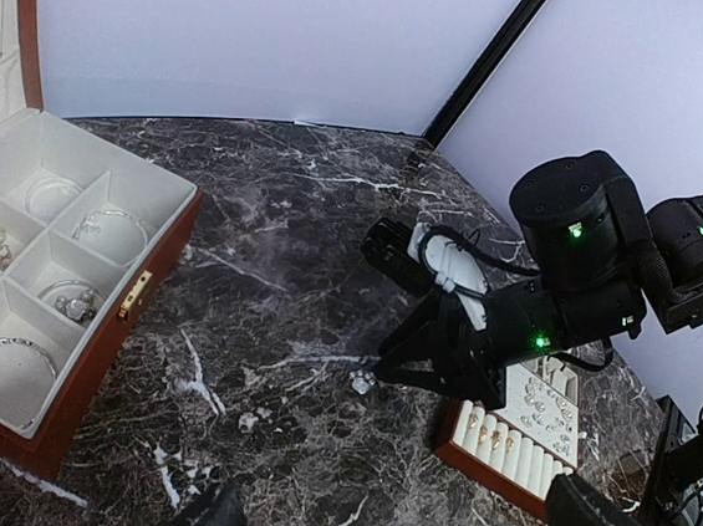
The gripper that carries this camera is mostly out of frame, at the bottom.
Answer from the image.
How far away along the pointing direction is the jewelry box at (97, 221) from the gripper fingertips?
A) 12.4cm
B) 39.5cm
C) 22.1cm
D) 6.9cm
C
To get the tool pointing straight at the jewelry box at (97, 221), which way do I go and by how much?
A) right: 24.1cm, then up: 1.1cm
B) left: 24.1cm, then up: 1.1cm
B
